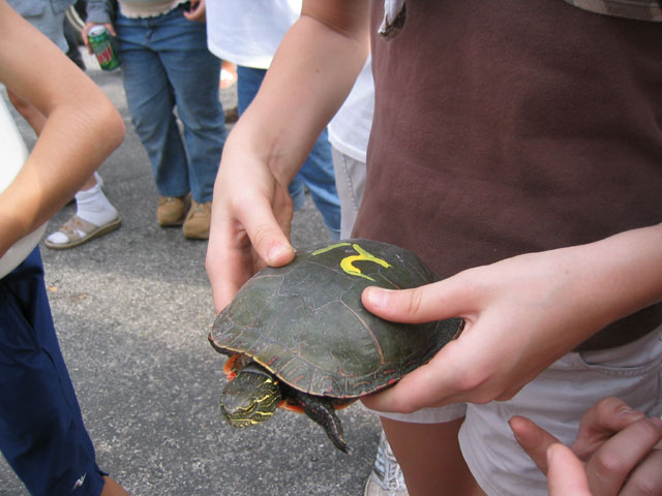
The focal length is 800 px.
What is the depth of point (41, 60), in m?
1.30
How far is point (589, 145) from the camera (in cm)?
110.5
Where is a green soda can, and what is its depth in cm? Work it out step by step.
Pixel: (103, 48)
Edges: (93, 26), (113, 68)
Apparent size = √((113 - 93)² + (68 - 26)²) = 47 px
Physical size ≈ 12.0 cm
Distance from the camera = focal length × physical size / apparent size = 800 × 12.0 / 47 = 204.3 cm
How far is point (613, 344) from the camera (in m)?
1.15
